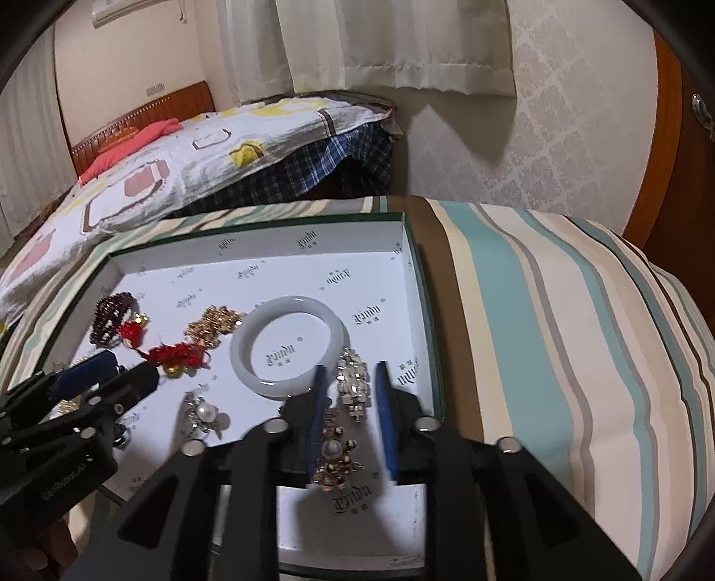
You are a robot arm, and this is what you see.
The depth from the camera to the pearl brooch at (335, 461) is 4.2 inches.
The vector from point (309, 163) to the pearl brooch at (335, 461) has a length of 28.3 inches.
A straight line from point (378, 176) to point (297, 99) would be 17.3 inches long.
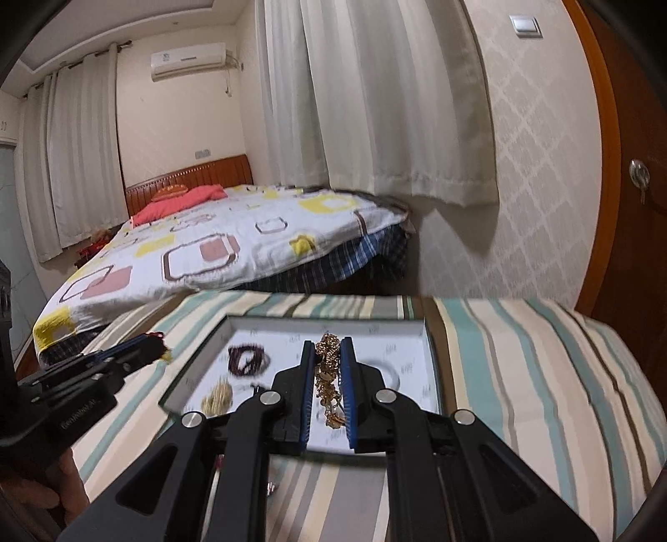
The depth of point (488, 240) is 27.9 inches.
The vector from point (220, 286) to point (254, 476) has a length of 27.9 inches.
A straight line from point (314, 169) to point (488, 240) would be 37.7 inches long.
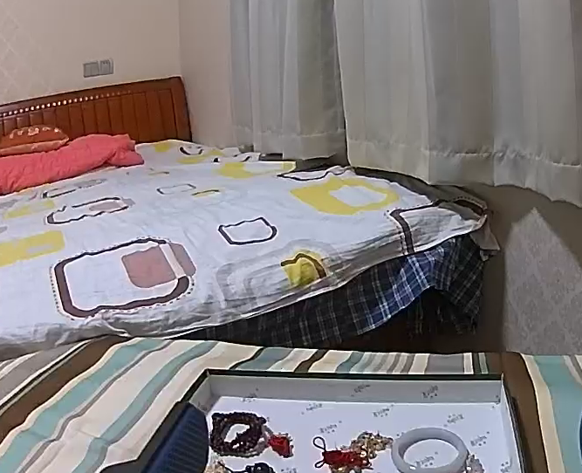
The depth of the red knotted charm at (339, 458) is 18.3 inches.
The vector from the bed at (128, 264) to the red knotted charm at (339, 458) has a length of 25.1 inches.
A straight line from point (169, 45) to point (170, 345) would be 99.6 inches long.
